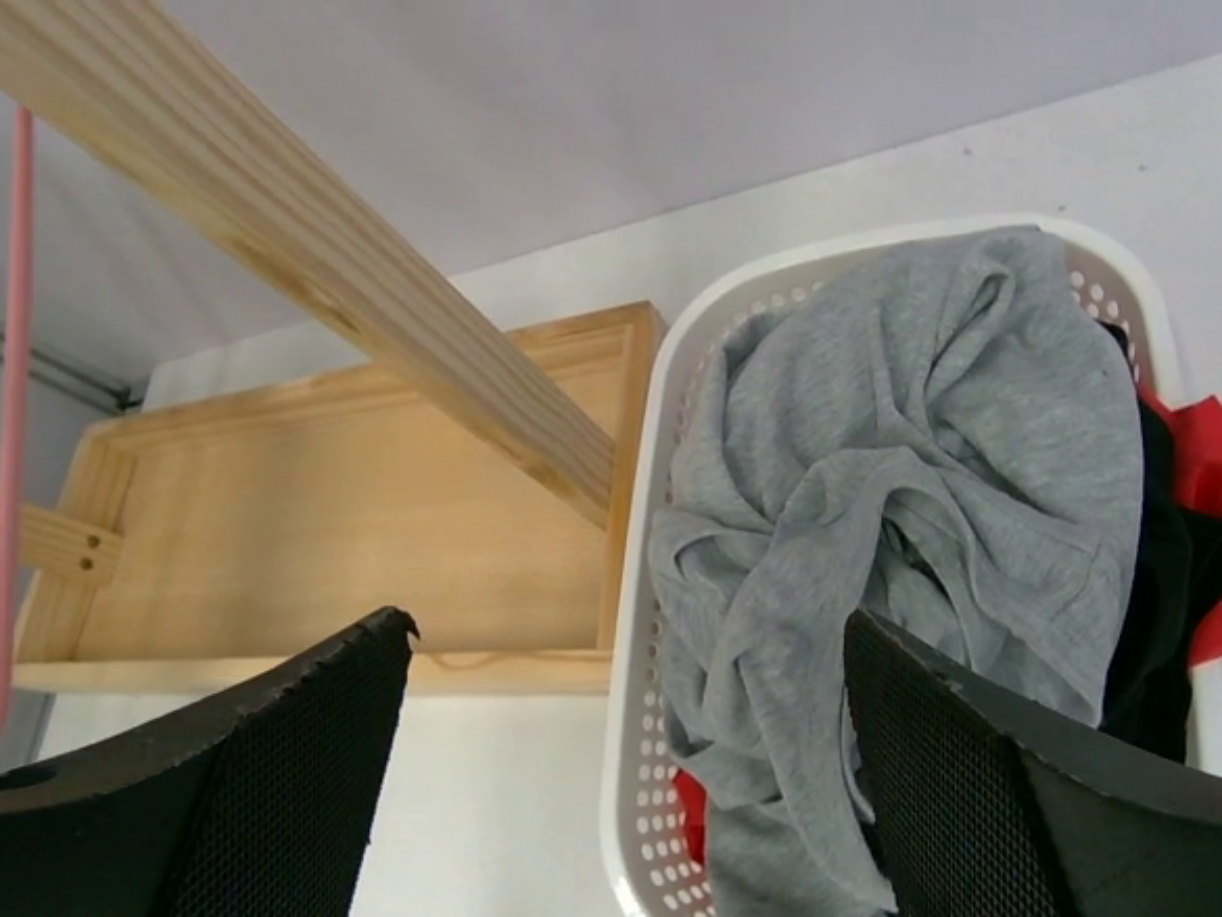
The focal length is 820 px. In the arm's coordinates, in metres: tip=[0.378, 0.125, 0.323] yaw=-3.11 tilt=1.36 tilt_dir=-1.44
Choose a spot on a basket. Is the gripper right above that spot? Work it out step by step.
Basket: at (646, 690)
Where the gripper would land: (813, 753)
Offset right in the image ≈ -0.097 m
Offset up in the image ≈ 0.050 m
Image right, in the arm's axes = (cos(yaw), sin(yaw)) = (cos(-3.11), sin(-3.11)) = (-1.000, -0.032)
Image up, in the arm's axes = (-sin(yaw), cos(yaw)) = (0.032, -1.000)
Move = offset right · image right + offset up · image up = -0.097 · (-1.000, -0.032) + 0.050 · (0.032, -1.000) = (0.099, -0.047) m
Goal = tip + move = (0.378, 0.125) + (0.099, -0.047) = (0.477, 0.078) m
Distance to move = √(0.099² + (-0.047)²) = 0.110 m
Lined up (within 0.02 m)? 0.110 ≥ 0.02, so no
